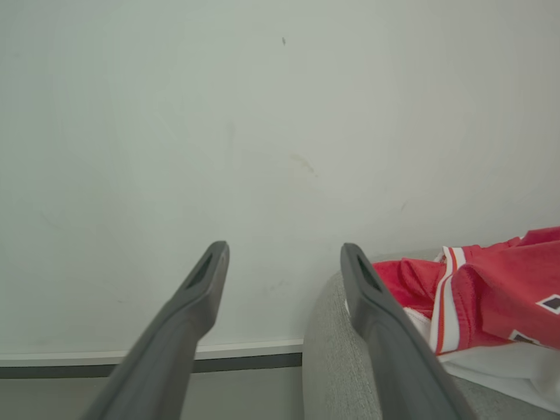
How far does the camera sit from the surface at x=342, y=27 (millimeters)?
379

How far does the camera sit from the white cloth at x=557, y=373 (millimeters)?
162

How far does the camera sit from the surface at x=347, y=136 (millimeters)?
427

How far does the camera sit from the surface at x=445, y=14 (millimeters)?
372

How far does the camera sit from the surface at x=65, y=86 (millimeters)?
397

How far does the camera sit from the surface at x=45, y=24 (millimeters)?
371

